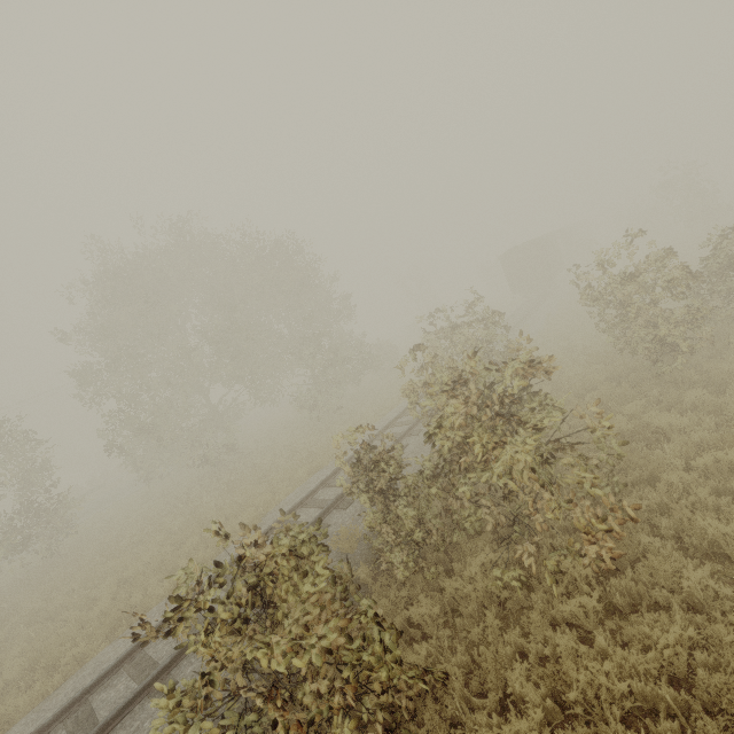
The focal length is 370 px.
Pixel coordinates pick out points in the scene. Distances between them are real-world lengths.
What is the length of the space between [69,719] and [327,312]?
21.2 meters

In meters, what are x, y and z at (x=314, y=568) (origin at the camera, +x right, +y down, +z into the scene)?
(-0.68, 2.62, 4.77)

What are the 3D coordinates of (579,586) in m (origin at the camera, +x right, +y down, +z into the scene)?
(3.16, 3.26, 5.45)

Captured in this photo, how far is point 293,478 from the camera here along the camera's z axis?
15.4 metres

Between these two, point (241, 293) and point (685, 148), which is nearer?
point (241, 293)

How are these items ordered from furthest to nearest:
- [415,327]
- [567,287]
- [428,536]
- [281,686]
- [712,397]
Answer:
[415,327]
[567,287]
[712,397]
[428,536]
[281,686]

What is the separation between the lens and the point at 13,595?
1531 cm

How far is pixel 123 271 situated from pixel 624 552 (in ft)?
71.6

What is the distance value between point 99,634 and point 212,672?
30.2ft

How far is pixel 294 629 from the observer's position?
13.2 feet

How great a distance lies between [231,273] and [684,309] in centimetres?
1966

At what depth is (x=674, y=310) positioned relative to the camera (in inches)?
388

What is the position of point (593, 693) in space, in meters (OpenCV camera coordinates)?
(2.57, 3.70, 4.16)

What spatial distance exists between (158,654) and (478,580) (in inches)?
264

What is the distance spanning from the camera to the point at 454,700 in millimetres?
4551

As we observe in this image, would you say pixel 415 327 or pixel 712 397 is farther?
pixel 415 327

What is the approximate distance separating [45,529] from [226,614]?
18.4 meters

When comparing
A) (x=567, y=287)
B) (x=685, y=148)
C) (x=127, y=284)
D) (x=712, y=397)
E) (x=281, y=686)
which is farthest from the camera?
(x=685, y=148)

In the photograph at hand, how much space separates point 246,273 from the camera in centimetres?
2158

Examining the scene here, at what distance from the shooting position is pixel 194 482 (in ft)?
67.5

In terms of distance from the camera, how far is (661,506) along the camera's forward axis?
6547 mm

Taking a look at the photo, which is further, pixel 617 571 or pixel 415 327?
pixel 415 327
